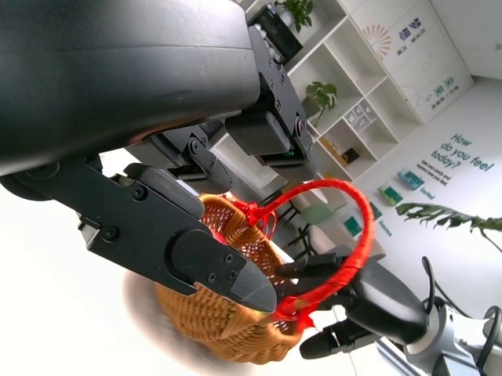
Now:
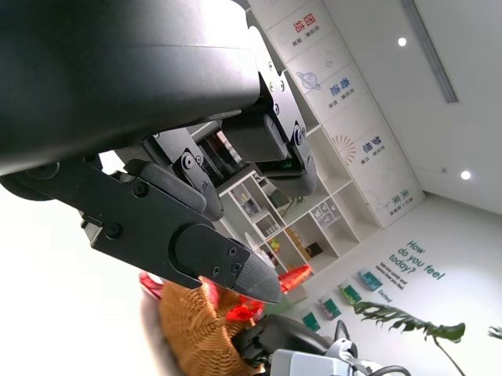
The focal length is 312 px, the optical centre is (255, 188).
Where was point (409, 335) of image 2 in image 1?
[454, 230]
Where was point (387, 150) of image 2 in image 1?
[429, 32]
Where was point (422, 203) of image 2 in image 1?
[469, 90]
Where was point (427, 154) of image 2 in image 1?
[479, 30]
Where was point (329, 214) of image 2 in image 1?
[363, 117]
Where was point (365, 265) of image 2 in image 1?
[406, 165]
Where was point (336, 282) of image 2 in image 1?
[376, 185]
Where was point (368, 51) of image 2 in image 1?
out of view
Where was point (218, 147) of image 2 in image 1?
hidden
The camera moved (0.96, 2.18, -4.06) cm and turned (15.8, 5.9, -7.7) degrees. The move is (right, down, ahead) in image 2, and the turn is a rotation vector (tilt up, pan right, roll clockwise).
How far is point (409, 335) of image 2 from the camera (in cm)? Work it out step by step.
In image 1: (454, 230)
Lens distortion: small
Without the rotation = (454, 230) rotated by (-15.8, -5.9, 7.7) degrees = (413, 344)
Disparity in y = 344 − 335 = 9 px, too small to triangulate
Depth ≈ 248.7 cm
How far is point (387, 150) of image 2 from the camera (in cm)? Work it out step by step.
In image 1: (429, 32)
Lens distortion: small
Without the rotation = (429, 32) rotated by (-15.8, -5.9, 7.7) degrees = (389, 152)
Disparity in x = 389 − 387 = 2 px, too small to triangulate
Depth ≈ 358.8 cm
